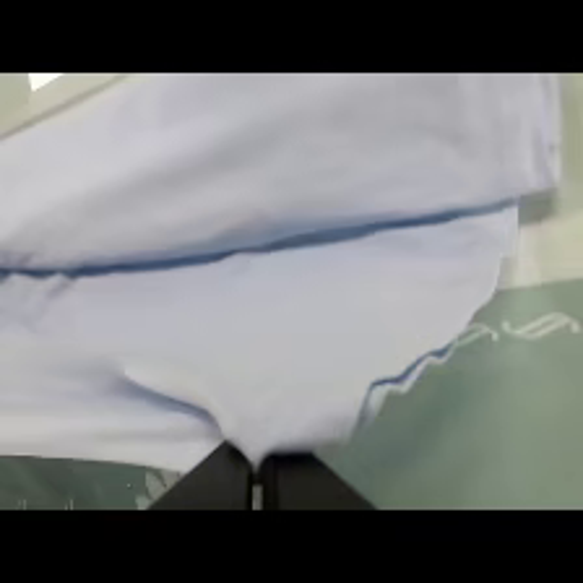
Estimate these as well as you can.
**Need to know if point (566, 282) is further from the camera than point (232, 446). Answer yes or no.**
yes

**What distance is point (503, 368) from the camera at?**
28.5cm

**Can you tell how far point (534, 482) is from the camera?**
27.8cm

**Is point (488, 368) at less than 20cm from the camera? Answer yes or no.**
no

**Less than 36cm between the lens and point (555, 186)? Answer yes or no.**
yes

**How far is point (532, 326) from where the picture was taken?**
28.2cm

**Straight-line distance, point (488, 368) to point (534, 482)?**
5.6cm

